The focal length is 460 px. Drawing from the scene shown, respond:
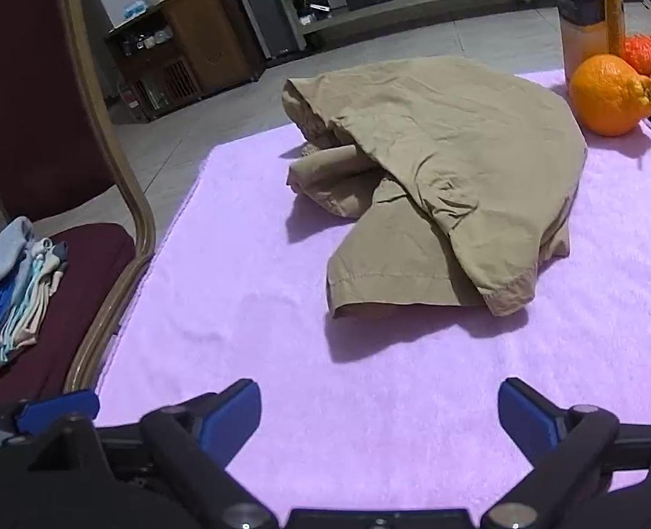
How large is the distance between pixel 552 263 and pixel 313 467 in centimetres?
26.0

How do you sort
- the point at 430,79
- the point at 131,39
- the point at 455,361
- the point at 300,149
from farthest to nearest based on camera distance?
the point at 131,39, the point at 300,149, the point at 430,79, the point at 455,361

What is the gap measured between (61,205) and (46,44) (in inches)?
10.82

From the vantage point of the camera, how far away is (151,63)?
7.586 ft

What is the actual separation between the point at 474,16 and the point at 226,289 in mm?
2204

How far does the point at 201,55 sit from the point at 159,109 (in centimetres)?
47.9

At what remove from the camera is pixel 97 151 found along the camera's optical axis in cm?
61.0

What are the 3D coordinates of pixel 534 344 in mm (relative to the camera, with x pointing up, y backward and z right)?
(-61, -316, 158)

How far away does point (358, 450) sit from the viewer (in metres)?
0.313

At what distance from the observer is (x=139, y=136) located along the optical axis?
2.454 meters

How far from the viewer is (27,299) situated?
0.510 meters

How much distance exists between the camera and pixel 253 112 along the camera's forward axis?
1.978m

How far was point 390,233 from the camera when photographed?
0.362 meters

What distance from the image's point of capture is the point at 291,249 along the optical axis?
507 mm

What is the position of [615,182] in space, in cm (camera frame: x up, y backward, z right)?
(8.7, -39.5, 29.5)

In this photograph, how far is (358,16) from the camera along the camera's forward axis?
2084 millimetres

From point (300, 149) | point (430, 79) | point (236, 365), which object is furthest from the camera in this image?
point (300, 149)

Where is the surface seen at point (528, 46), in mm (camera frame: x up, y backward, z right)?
(915, -1592, 813)

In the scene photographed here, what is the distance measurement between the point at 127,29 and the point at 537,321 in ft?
8.856

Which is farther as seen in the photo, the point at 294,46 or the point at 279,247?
the point at 294,46

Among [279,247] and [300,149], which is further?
[300,149]

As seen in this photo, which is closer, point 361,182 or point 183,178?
point 361,182

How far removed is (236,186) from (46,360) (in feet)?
1.187
